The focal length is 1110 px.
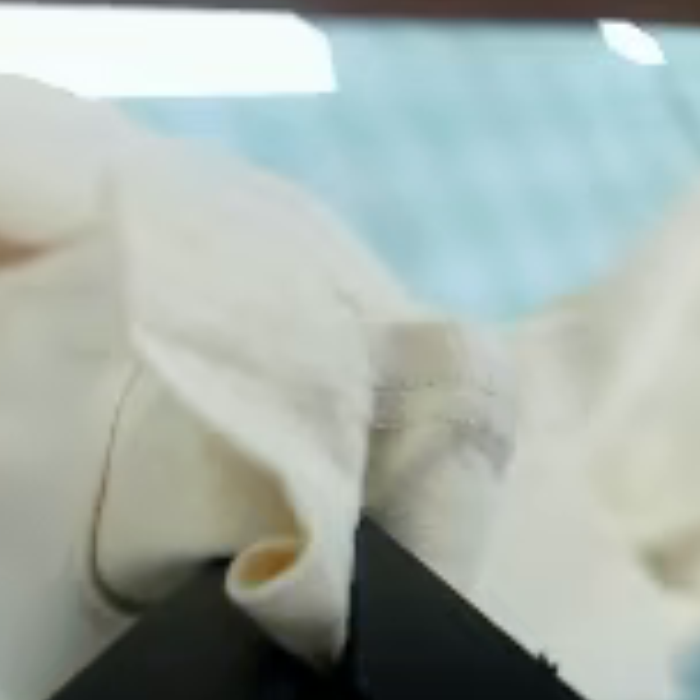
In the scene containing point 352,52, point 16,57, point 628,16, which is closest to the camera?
point 16,57

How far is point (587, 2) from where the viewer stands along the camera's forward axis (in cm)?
96.5

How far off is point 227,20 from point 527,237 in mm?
257

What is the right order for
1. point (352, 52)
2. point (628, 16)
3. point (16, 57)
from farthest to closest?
1. point (628, 16)
2. point (352, 52)
3. point (16, 57)

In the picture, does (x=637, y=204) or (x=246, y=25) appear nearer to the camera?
(x=246, y=25)

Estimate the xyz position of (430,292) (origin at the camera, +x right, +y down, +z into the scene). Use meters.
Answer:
(0.052, -0.037, 0.717)

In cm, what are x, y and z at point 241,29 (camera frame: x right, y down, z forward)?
(-7.1, -20.9, 72.8)

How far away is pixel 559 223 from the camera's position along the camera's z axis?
82.5 cm

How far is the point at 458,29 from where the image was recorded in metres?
0.851

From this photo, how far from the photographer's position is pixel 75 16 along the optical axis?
0.654 m

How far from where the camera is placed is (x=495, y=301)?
74.5 cm

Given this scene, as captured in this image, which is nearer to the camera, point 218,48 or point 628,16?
point 218,48

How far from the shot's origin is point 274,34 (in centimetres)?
74.3

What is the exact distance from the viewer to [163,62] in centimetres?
68.1

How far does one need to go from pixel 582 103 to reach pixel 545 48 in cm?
5.5

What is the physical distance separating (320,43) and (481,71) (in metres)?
0.147

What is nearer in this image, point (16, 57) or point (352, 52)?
point (16, 57)

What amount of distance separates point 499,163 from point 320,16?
0.548ft

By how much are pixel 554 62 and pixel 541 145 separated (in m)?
0.100

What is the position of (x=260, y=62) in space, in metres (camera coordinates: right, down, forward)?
(-0.059, -0.188, 0.726)

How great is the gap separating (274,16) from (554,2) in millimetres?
300

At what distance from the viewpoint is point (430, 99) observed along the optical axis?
0.806m

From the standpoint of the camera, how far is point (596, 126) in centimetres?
90.0
